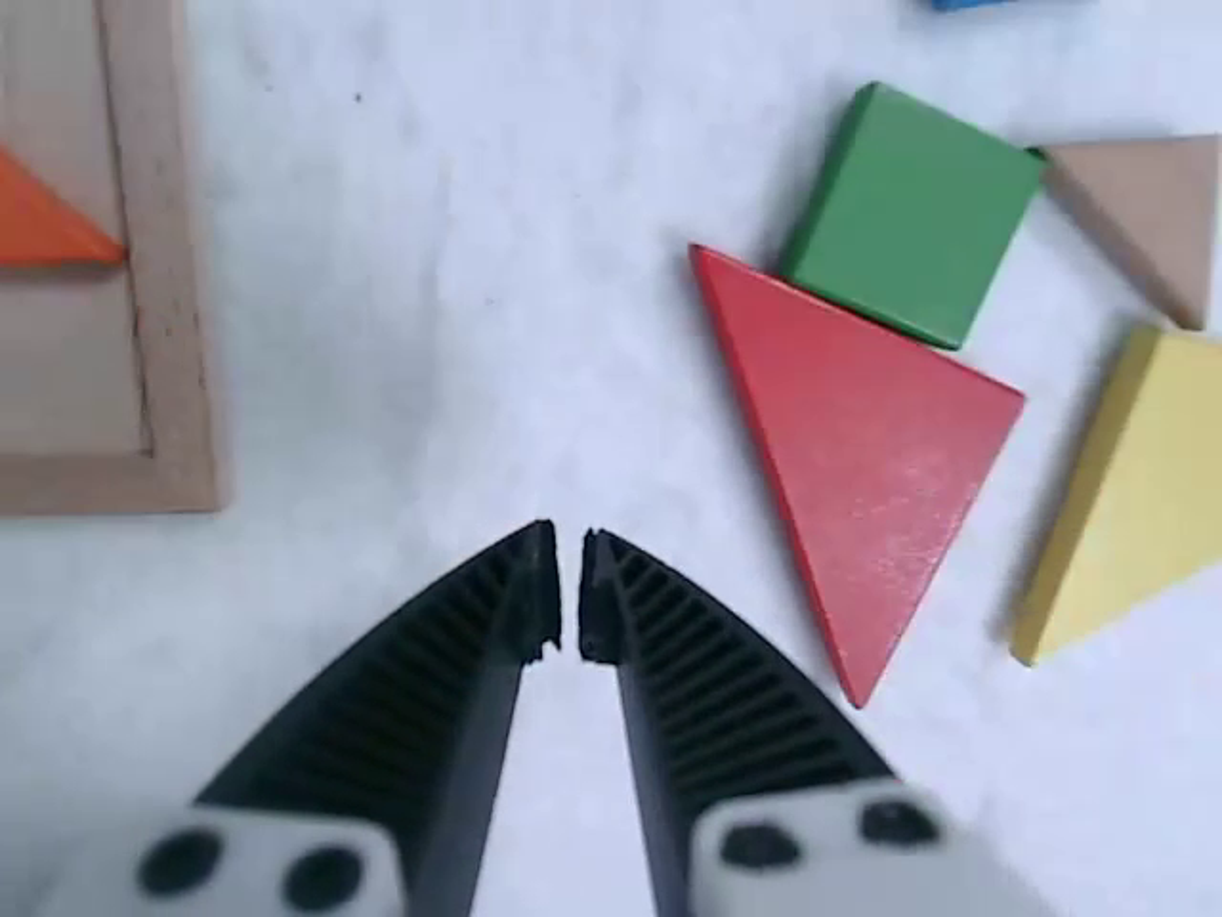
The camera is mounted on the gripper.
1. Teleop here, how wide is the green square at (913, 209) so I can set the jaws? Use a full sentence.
From the image, the width of the green square at (913, 209) is estimated at 36 millimeters.
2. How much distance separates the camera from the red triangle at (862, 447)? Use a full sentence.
Relative to the camera, the red triangle at (862, 447) sits at a depth of 158 millimeters.
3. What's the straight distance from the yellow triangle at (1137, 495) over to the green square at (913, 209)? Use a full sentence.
As the crow flies, the yellow triangle at (1137, 495) to the green square at (913, 209) is 71 millimeters.
